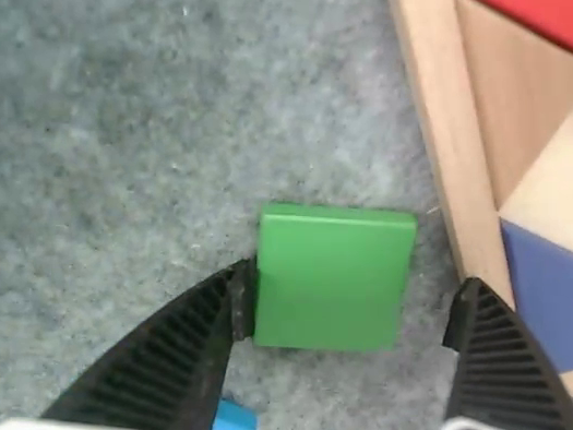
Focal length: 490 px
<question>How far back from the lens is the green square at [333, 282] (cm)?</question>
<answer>Roughly 12.5 cm.</answer>
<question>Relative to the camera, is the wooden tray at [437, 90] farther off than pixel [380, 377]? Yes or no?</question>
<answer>No.</answer>
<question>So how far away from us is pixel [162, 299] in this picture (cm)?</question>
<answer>Roughly 13.0 cm.</answer>
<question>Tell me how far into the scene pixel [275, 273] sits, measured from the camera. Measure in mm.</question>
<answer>Roughly 124 mm.</answer>
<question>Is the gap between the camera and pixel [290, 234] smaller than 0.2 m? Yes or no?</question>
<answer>Yes.</answer>
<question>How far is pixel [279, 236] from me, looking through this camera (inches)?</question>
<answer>Roughly 4.7 in.</answer>
